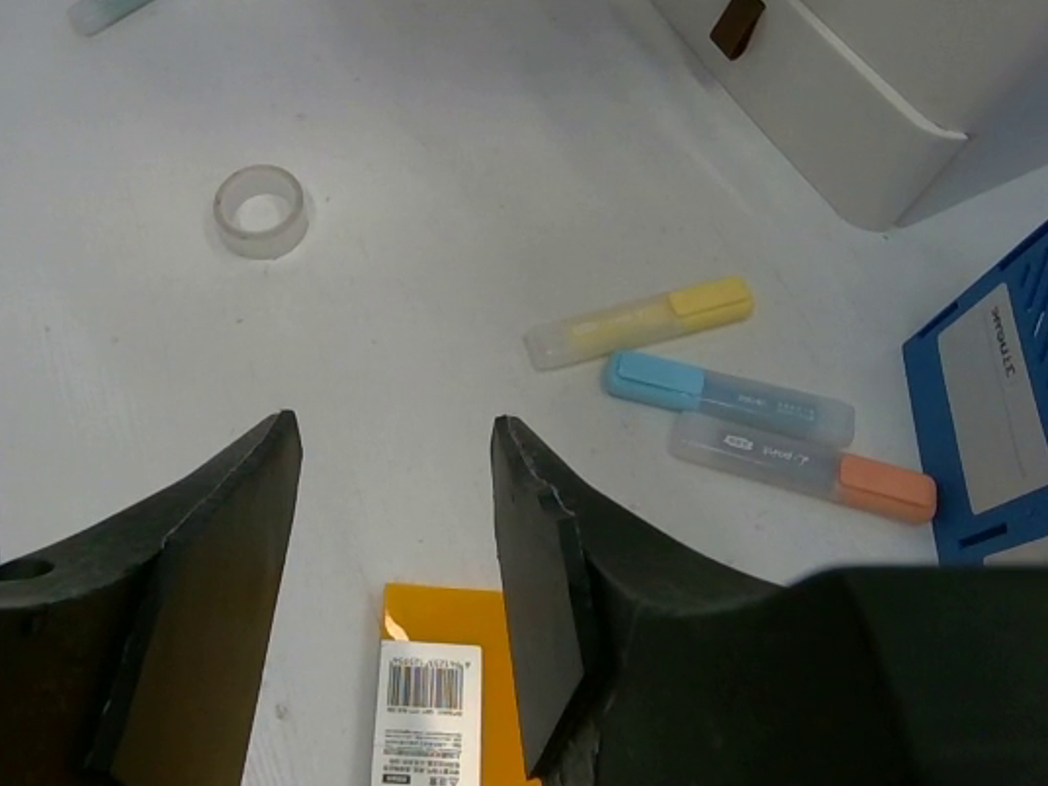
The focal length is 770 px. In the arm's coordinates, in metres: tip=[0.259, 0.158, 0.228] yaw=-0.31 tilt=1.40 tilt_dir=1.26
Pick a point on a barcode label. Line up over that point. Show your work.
Barcode label: pixel (419, 685)
Going straight down, the gripper lands at: (406, 619)
Error right in the image ≈ 0.005 m
Error up in the image ≈ -0.027 m
Image right, in the arm's axes = (cos(yaw), sin(yaw)) = (cos(-0.31), sin(-0.31)) = (0.952, -0.305)
Image up, in the arm's axes = (-sin(yaw), cos(yaw)) = (0.305, 0.952)
Move = error right × image right + error up × image up = 0.005 × (0.952, -0.305) + (-0.027) × (0.305, 0.952) = (-0.003, -0.027) m
New position = tip + move = (0.259, 0.158) + (-0.003, -0.027) = (0.256, 0.131) m
Length of the move = √((-0.003)² + (-0.027)²) = 0.027 m
Lined up before moving (within 0.02 m)? 0.027 ≥ 0.02, so no
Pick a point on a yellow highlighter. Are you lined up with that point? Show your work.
Yellow highlighter: pixel (714, 304)
Going straight down, the gripper lands at: (406, 619)
Error right in the image ≈ 0.153 m
Error up in the image ≈ 0.151 m
Image right, in the arm's axes = (cos(yaw), sin(yaw)) = (cos(-0.31), sin(-0.31)) = (0.952, -0.305)
Image up, in the arm's axes = (-sin(yaw), cos(yaw)) = (0.305, 0.952)
Move = error right × image right + error up × image up = 0.153 × (0.952, -0.305) + 0.151 × (0.305, 0.952) = (0.192, 0.097) m
New position = tip + move = (0.259, 0.158) + (0.192, 0.097) = (0.451, 0.255) m
Length of the move = √(0.192² + 0.097²) = 0.215 m
Lined up (within 0.02 m)? 0.215 ≥ 0.02, so no
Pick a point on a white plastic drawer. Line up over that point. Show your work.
White plastic drawer: pixel (867, 151)
Going straight down, the gripper lands at: (406, 619)
Error right in the image ≈ 0.236 m
Error up in the image ≈ 0.226 m
Image right, in the arm's axes = (cos(yaw), sin(yaw)) = (cos(-0.31), sin(-0.31)) = (0.952, -0.305)
Image up, in the arm's axes = (-sin(yaw), cos(yaw)) = (0.305, 0.952)
Move = error right × image right + error up × image up = 0.236 × (0.952, -0.305) + 0.226 × (0.305, 0.952) = (0.294, 0.143) m
New position = tip + move = (0.259, 0.158) + (0.294, 0.143) = (0.553, 0.301) m
Length of the move = √(0.294² + 0.143²) = 0.327 m
Lined up before moving (within 0.02 m)? 0.327 ≥ 0.02, so no
